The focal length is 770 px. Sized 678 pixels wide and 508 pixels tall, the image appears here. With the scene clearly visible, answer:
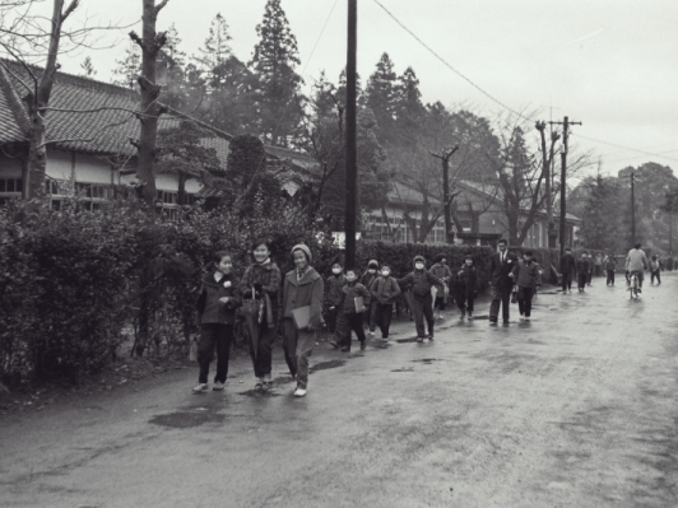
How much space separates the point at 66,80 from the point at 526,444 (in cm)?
2783

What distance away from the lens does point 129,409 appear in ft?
26.5

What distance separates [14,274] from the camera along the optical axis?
7.84 metres

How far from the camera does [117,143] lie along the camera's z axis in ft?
82.9

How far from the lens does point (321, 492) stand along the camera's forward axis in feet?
16.9

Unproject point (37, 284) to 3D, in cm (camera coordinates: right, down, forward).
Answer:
(-324, 33, 835)

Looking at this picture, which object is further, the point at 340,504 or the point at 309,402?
the point at 309,402

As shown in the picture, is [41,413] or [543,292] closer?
[41,413]

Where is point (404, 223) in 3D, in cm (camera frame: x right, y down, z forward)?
(395, -184, 4624)

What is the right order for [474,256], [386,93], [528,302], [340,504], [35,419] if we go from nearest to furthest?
1. [340,504]
2. [35,419]
3. [528,302]
4. [474,256]
5. [386,93]

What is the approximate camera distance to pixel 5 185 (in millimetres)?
22935

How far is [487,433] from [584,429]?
3.19ft

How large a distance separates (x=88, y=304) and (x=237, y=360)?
3.39m

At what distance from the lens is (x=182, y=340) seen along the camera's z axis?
11.5 meters

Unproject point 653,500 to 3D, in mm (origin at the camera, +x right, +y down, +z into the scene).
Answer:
(2111, 1661, 5131)

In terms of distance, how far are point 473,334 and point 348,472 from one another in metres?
10.6

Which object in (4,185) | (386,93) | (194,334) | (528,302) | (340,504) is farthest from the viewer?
(386,93)

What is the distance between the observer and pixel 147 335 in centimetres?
1074

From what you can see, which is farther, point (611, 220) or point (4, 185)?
point (611, 220)

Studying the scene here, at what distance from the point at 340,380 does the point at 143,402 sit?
2.67 m

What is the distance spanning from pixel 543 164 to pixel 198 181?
28188 mm

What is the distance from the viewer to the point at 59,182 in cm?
2294

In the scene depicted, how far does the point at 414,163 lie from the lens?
44453 millimetres
